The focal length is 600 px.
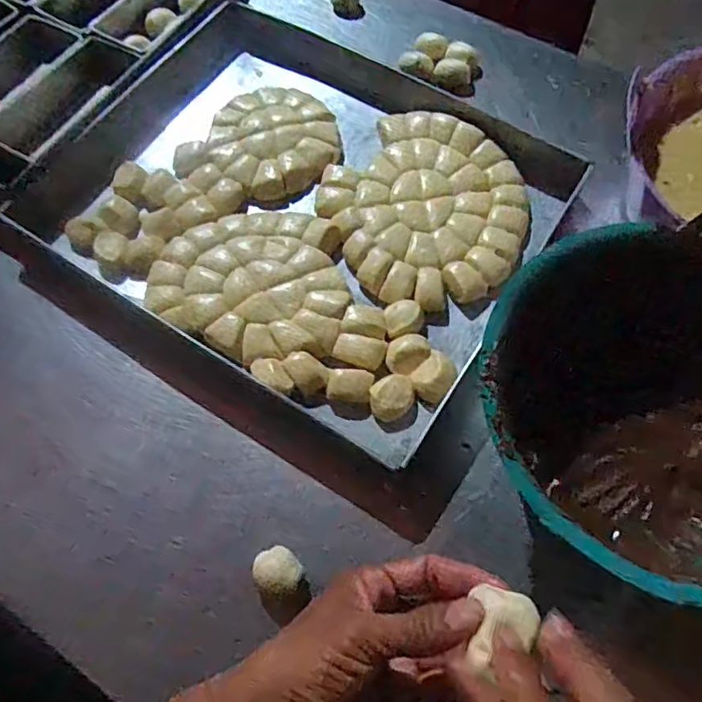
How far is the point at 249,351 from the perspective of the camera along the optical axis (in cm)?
59.5

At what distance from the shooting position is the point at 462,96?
0.739m

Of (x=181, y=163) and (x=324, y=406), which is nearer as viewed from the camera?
(x=324, y=406)

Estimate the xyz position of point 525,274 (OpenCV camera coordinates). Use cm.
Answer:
(14.5, -6.4, 49.0)

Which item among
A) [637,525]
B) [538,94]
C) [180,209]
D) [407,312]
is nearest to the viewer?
[637,525]

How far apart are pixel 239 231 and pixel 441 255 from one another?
0.224 metres

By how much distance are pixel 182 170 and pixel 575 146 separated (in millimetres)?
477

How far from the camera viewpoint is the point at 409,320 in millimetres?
609

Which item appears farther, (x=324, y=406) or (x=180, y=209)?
(x=180, y=209)

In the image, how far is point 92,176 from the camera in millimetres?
735

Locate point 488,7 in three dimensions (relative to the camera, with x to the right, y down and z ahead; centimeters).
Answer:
(27.7, -69.1, 117.1)

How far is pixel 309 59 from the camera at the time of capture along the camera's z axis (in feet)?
2.517

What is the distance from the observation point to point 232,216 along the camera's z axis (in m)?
0.672

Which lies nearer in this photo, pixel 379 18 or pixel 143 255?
pixel 143 255

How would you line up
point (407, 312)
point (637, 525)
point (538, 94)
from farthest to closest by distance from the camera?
point (538, 94), point (407, 312), point (637, 525)

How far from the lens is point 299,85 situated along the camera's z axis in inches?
29.54

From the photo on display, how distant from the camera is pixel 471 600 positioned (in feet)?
0.932

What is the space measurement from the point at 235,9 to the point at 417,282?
0.454 m

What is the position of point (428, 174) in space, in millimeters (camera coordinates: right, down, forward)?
(89, -204, 678)

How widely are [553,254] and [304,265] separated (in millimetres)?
265

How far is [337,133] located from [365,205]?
11.7 cm

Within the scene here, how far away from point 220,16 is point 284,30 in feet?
0.273

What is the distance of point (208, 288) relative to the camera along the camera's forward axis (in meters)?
0.623
